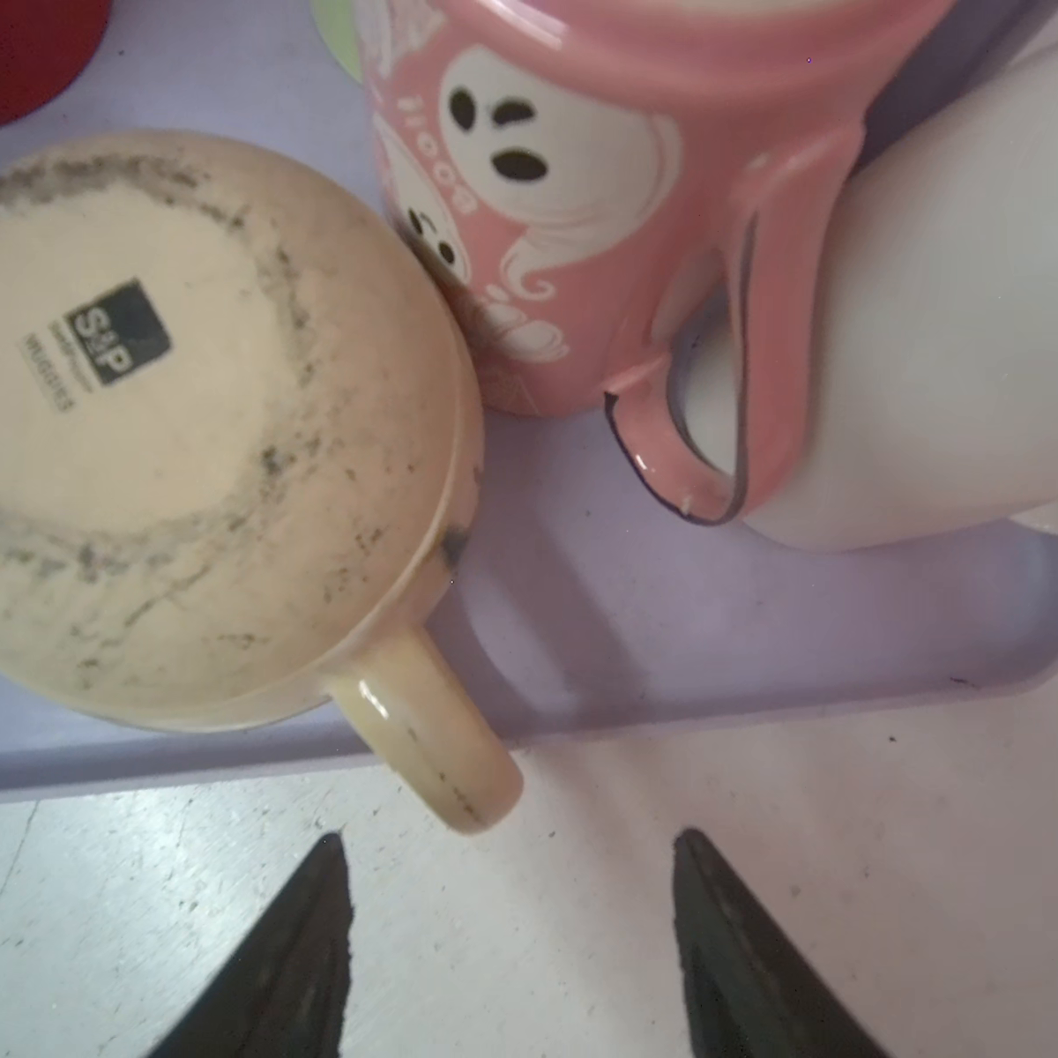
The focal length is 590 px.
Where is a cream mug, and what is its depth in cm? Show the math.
Pixel: (165, 430)
Edges: (145, 727), (320, 175)
Size in pixels = sqrt((320 - 145)**2 + (727 - 175)**2) = 579 px
True size ~ 8.7 cm
Depth = focal length * true size / size in pixels = 590 * 8.7 / 579 = 8.9 cm
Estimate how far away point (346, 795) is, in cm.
15.9
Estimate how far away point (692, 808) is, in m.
0.168
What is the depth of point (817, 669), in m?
0.172
